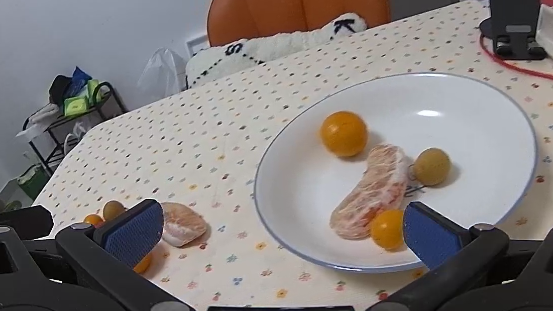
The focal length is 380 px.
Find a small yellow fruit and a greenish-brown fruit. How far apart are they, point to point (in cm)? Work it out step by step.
Small yellow fruit: at (389, 227), depth ≈ 21.5 cm
Greenish-brown fruit: at (431, 166), depth ≈ 24.5 cm
Gap in the image plane ≈ 5.1 cm
Depth gap = 24.5 - 21.5 = 3.0 cm
Total distance = √(gap in the image plane² + depth gap²) = √(5.1² + 3.0²) = 5.9 cm
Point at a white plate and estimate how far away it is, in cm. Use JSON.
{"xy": [481, 123], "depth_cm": 26.5}
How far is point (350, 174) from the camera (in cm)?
29.7
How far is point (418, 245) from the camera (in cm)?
11.2
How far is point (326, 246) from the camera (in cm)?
23.2
